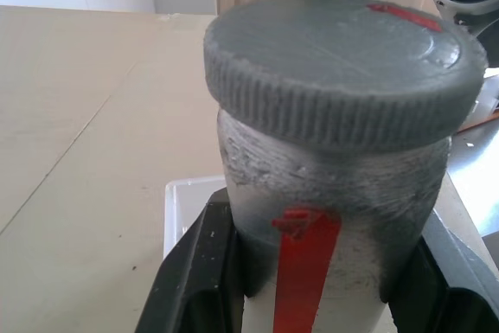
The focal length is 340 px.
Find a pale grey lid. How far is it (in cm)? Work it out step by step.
Position in the image: (289, 91)
Opposite edges: (205, 60), (480, 85)
Size in the image = √((480 - 205)² + (85 - 60)²) = 276 px
Physical size ≈ 4.6 cm
Distance = focal length · physical size / size in the image = 340 · 4.6 / 276 = 5.7 cm
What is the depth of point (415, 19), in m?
0.067
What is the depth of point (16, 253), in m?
0.254
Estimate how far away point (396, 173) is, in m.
0.055
